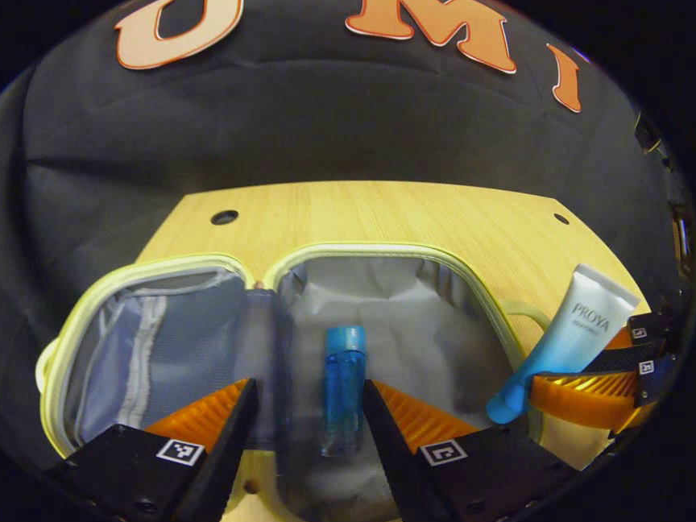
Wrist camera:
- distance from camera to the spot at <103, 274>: 50 centimetres
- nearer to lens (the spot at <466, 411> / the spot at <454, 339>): the spot at <466, 411>
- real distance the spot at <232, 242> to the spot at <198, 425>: 39 centimetres
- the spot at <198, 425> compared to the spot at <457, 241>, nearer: the spot at <198, 425>
